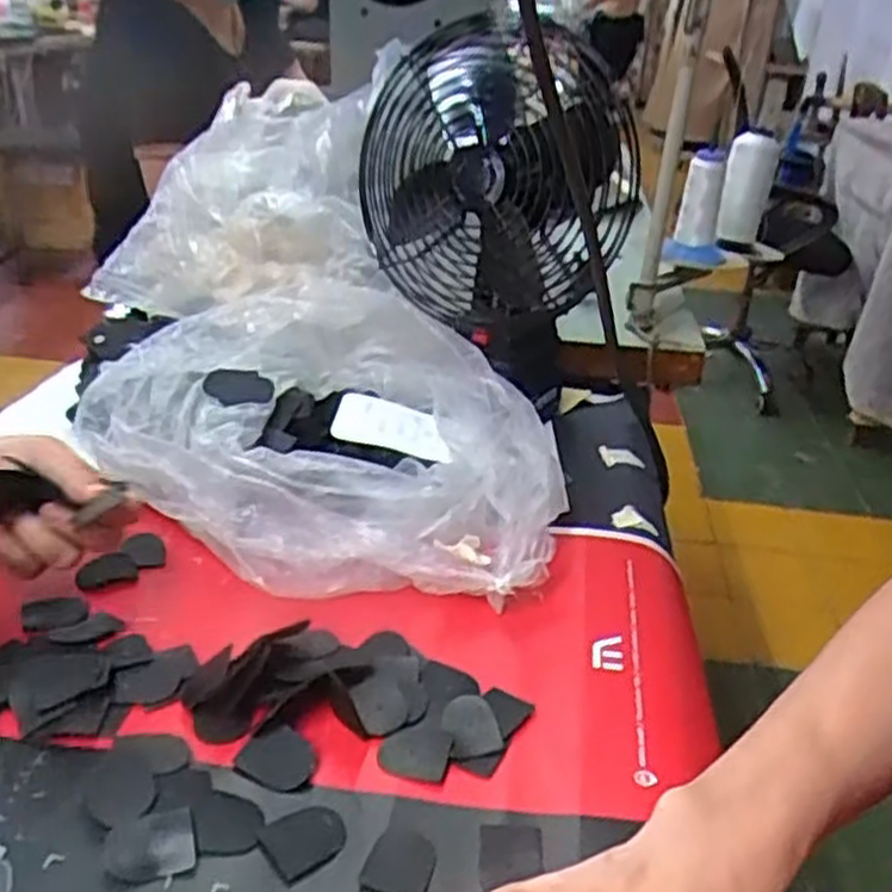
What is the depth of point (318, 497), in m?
0.574
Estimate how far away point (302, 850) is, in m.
0.394
